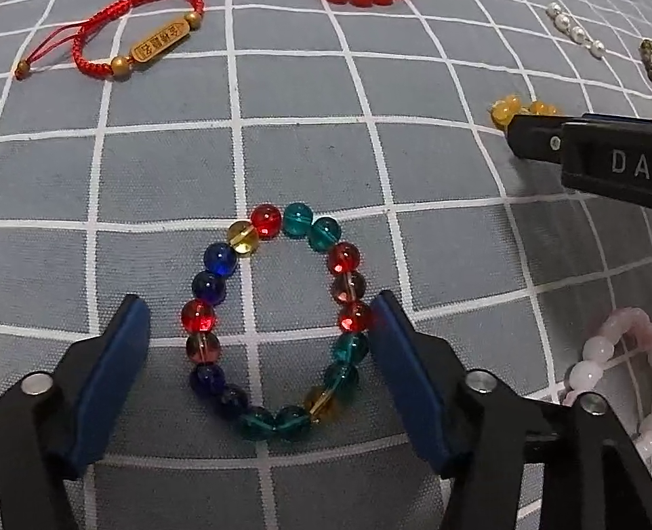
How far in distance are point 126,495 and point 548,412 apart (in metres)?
0.106

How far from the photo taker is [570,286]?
146mm

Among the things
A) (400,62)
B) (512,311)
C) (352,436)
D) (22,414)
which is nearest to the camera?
(22,414)

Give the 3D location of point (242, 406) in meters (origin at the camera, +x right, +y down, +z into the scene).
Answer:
(-0.021, 0.039, 0.108)

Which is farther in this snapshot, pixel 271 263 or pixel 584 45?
pixel 584 45

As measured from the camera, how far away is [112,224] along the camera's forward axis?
121 mm

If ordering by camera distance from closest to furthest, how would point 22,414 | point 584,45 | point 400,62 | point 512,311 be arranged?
point 22,414, point 512,311, point 400,62, point 584,45

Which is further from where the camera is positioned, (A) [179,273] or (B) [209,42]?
(B) [209,42]

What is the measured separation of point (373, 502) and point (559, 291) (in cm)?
10.1

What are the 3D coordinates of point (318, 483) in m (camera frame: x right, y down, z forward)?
(0.000, 0.061, 0.105)

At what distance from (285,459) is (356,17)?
0.191 meters

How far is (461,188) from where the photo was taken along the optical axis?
0.150 metres

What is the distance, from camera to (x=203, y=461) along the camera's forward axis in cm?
10.2

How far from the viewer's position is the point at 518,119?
0.155 m

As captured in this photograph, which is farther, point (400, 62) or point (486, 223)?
point (400, 62)

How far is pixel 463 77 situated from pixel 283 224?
0.384 ft

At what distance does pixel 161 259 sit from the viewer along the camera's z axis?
0.397 feet

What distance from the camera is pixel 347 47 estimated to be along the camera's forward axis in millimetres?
167

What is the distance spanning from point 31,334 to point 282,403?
0.259 feet

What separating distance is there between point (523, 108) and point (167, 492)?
206mm

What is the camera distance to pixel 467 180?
0.499ft

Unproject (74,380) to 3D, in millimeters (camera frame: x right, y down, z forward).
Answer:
(-50, 26, 72)

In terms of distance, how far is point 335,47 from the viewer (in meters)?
0.165
